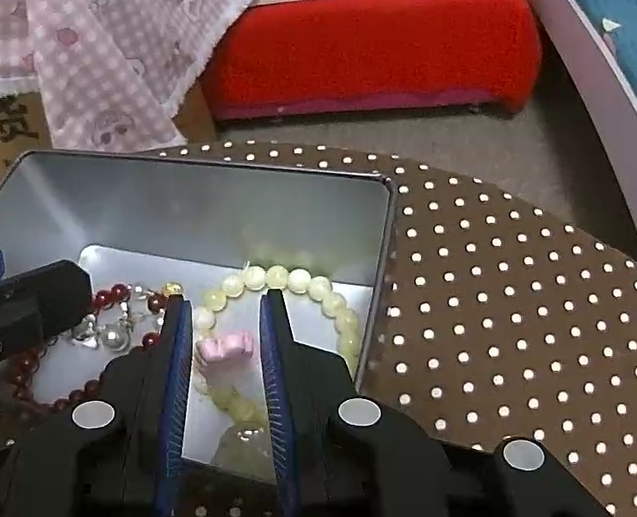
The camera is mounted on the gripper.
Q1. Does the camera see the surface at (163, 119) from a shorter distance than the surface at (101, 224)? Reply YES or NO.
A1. NO

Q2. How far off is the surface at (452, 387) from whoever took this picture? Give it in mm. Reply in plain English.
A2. The distance between the lens and the surface at (452, 387) is 188 mm.

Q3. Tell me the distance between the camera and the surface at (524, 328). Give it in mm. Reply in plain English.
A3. In this image, the depth of the surface at (524, 328) is roughly 197 mm.

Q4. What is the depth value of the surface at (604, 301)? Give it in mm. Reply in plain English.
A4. The distance between the lens and the surface at (604, 301) is 198 mm.

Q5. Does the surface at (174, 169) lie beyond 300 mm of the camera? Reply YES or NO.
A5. NO

